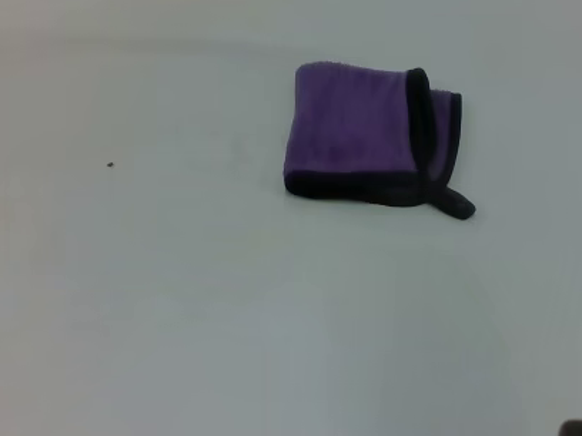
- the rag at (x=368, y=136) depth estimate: 23 in
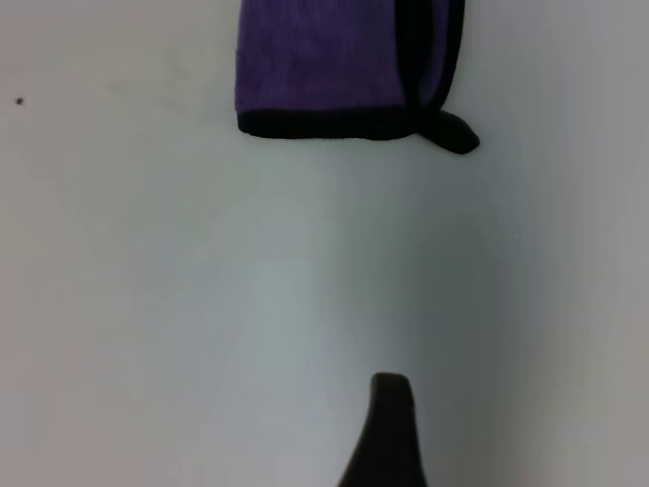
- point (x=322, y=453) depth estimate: 13 in
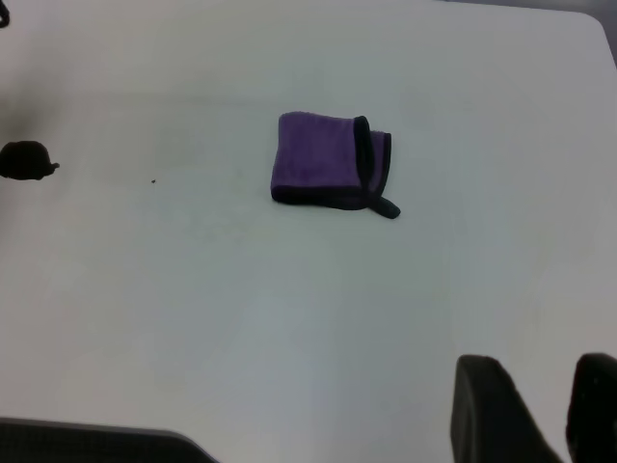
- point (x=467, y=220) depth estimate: 23 in
